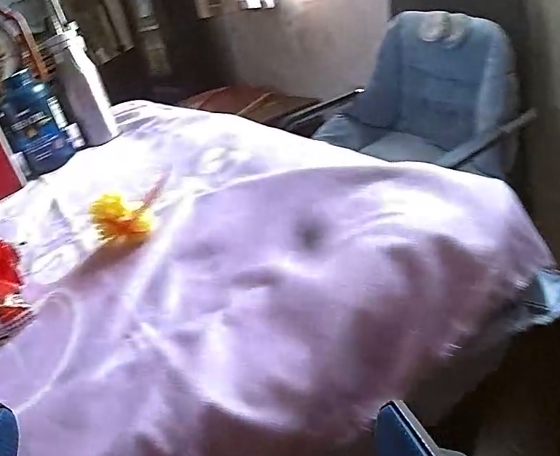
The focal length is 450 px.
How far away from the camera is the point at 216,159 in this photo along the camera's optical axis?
1.556 feet

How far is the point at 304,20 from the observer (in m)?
1.433

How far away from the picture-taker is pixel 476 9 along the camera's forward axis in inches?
33.19

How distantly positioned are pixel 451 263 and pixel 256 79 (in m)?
1.763

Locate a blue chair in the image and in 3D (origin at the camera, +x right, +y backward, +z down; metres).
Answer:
[437, 91], at (0.377, -0.980, -0.322)

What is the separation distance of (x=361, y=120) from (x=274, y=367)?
3.491ft

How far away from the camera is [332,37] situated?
54.41 inches

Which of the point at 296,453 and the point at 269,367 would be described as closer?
the point at 296,453

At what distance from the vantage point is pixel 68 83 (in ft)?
2.260

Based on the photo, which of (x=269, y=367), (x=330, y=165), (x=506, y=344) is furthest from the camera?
(x=330, y=165)

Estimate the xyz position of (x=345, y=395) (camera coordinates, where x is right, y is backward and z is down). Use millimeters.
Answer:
(33, -200, 78)

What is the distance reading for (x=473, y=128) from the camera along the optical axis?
914mm

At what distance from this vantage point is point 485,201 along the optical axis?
284 millimetres

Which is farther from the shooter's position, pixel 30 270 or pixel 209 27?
pixel 209 27

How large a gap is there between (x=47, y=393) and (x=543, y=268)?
325 millimetres

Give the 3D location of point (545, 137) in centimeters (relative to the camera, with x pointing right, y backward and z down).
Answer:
(64.5, -92.7, -23.0)

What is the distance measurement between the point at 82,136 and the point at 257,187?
19.72 inches

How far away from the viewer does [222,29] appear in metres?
1.874
